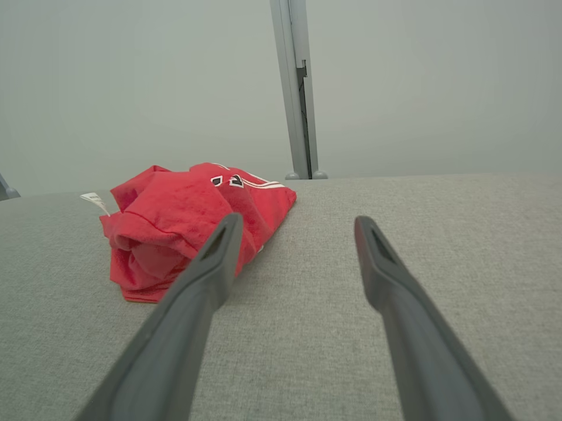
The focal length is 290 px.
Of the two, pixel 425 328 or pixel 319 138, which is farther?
pixel 319 138

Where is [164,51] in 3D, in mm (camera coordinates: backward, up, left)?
(-640, 352, 257)

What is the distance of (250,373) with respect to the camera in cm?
18.4

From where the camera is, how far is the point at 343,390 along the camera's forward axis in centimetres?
16.7

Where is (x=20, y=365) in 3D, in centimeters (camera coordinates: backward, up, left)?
(-21.6, -11.5, 19.3)

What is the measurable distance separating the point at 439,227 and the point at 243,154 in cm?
54.3

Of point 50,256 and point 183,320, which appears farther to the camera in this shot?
point 50,256

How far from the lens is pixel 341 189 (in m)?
0.38

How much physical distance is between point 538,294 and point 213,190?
10.00 inches

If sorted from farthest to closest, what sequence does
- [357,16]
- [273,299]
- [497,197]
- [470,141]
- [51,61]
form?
[51,61]
[470,141]
[357,16]
[497,197]
[273,299]

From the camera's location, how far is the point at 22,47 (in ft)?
2.31

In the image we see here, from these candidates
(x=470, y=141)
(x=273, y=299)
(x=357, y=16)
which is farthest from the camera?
(x=470, y=141)

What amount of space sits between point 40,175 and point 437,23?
3.749 ft

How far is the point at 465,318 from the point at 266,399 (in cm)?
14.3

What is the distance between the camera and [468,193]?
32.6cm

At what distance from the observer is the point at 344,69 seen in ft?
1.91

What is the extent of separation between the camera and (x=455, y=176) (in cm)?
38.1

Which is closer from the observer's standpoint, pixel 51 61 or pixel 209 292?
pixel 209 292

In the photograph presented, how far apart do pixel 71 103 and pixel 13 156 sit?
0.33 meters

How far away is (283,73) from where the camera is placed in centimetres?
61.3

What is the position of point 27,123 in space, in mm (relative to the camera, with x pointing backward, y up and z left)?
(-823, 245, 710)

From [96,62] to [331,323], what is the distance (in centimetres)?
79.7

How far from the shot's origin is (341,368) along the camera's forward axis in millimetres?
177
